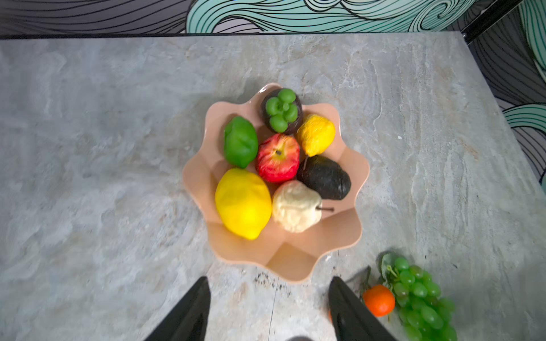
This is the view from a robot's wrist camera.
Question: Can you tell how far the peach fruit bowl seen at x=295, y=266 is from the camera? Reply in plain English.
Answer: The distance between the lens and the peach fruit bowl seen at x=295, y=266 is 23.9 centimetres.

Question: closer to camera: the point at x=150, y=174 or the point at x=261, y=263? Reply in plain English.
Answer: Comparing how far the point at x=150, y=174 and the point at x=261, y=263 are from the camera, the nearer is the point at x=261, y=263.

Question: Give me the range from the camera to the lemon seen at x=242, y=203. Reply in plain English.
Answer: From the lens, the lemon seen at x=242, y=203 is about 22.3 centimetres away.

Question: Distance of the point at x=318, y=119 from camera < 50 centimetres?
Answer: Yep.

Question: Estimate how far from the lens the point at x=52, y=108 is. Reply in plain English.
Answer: The camera sees the point at x=52, y=108 at a depth of 29.1 centimetres.

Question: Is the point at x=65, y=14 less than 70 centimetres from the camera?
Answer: Yep.

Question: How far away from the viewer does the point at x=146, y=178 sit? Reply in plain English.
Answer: The point at x=146, y=178 appears at a camera distance of 28.8 centimetres.

